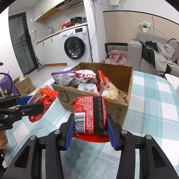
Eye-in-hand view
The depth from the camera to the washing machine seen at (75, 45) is sixty inches.
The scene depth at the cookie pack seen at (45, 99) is five inches.
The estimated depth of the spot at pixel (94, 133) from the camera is four inches.
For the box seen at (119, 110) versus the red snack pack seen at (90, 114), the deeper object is the box.
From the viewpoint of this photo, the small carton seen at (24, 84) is forty-five inches away.
